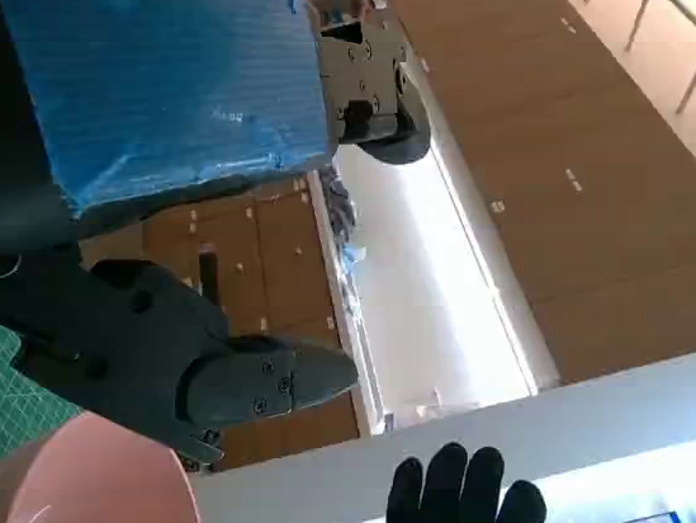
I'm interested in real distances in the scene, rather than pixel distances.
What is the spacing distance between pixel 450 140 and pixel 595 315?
952 millimetres

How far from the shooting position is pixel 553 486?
90.4 centimetres

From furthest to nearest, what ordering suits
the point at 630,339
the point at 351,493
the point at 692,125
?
the point at 692,125 → the point at 630,339 → the point at 351,493

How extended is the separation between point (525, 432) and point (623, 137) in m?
1.52

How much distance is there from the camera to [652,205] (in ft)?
5.98

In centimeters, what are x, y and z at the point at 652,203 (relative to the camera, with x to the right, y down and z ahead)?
(111.4, -21.1, 182.6)

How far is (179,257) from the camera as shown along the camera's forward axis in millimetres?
2012

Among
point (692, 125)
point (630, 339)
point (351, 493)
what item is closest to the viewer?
point (351, 493)

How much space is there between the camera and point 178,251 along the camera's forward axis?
2.03m

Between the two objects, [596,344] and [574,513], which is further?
[596,344]

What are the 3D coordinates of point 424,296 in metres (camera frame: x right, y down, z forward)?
(0.312, 0.143, 2.049)

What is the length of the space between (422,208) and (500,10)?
1.12 m

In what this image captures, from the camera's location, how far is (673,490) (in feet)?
3.11

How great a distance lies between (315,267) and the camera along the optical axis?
1.92 m

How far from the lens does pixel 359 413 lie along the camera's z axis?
1.58 metres

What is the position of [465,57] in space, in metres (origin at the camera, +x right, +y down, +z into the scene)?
(0.561, -0.969, 2.380)

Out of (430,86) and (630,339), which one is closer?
(630,339)

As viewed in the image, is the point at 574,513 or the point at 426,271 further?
the point at 426,271

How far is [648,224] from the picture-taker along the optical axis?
1790 millimetres

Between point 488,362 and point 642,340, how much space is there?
51.3 cm

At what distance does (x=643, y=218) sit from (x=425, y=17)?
150.6 cm

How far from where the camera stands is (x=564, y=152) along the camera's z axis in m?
2.01

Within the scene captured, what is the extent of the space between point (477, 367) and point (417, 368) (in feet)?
0.73
